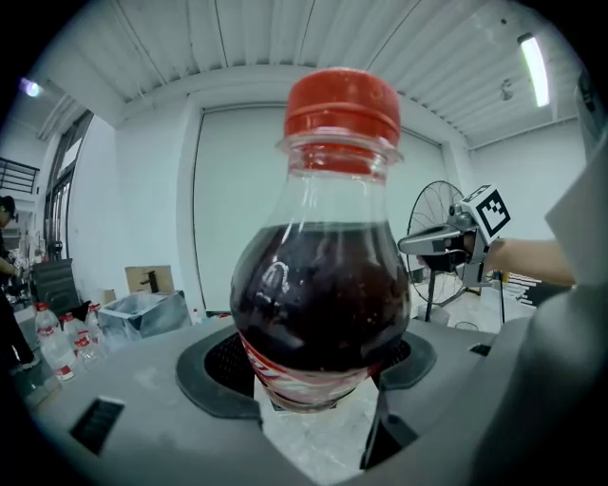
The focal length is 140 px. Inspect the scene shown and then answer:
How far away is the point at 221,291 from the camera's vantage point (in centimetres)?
108.2

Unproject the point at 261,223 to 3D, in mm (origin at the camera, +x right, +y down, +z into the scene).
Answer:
(-359, -156, 1129)

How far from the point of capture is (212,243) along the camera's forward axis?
1.052 meters

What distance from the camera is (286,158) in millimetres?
1140

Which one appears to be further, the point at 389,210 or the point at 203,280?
the point at 389,210

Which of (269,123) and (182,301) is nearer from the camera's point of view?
(182,301)

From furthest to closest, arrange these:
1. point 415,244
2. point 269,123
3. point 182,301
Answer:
point 269,123
point 182,301
point 415,244

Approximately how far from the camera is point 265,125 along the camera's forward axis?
1.080 metres

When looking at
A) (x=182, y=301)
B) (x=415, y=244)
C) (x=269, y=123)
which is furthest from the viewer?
(x=269, y=123)

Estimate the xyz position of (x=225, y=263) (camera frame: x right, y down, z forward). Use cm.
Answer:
(-65.9, 17.1, 108.2)

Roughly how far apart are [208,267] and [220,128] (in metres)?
1.256

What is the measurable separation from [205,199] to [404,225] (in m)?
2.019

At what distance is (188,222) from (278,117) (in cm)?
124.8

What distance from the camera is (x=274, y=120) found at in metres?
1.091

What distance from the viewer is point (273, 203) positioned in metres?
1.140

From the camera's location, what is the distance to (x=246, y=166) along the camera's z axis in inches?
42.30

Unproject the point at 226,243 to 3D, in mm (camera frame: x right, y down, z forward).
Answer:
(-644, 6, 1077)

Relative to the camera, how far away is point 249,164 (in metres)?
1.079

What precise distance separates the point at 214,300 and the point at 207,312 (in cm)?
15.3

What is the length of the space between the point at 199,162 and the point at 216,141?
24.2 centimetres

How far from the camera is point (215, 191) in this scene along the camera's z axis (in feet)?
3.388

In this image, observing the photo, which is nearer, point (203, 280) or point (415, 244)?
point (415, 244)

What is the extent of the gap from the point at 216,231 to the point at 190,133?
894 millimetres
